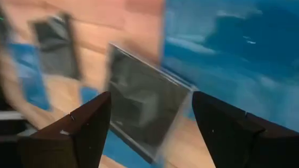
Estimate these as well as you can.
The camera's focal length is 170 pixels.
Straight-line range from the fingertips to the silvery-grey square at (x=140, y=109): 15 cm.
